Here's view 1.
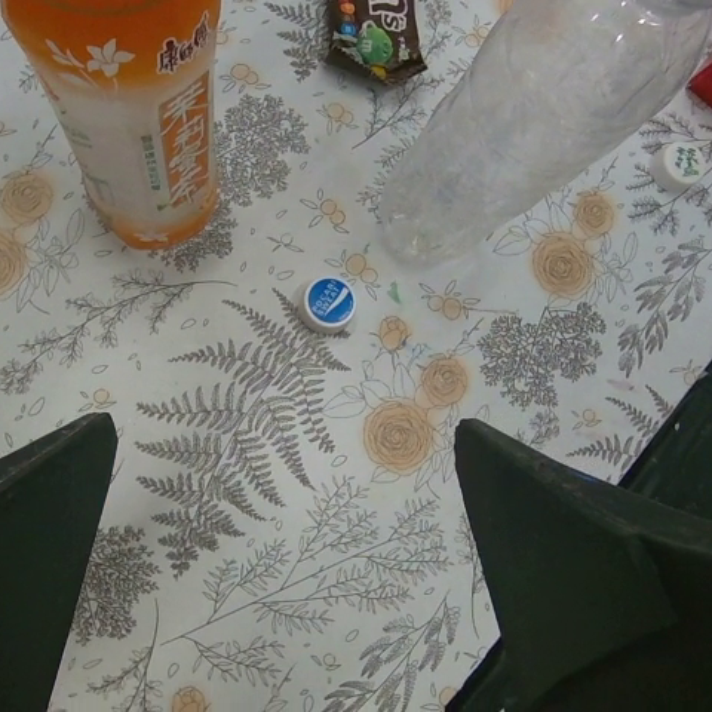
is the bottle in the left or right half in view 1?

Right.

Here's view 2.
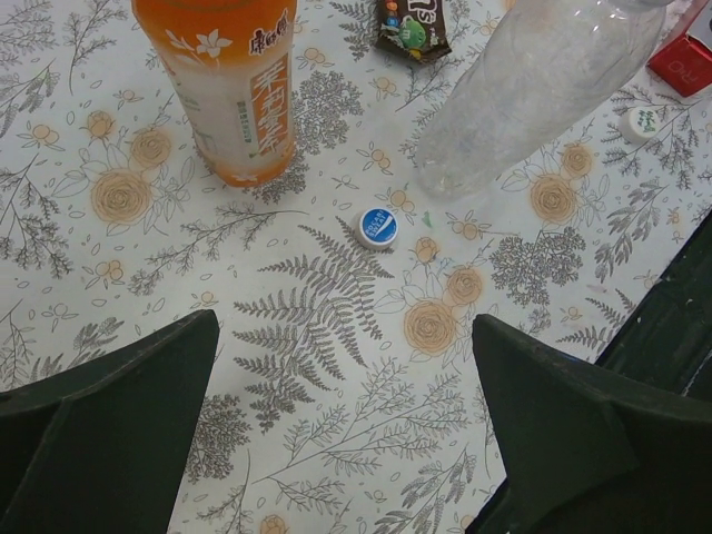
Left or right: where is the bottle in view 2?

Right.

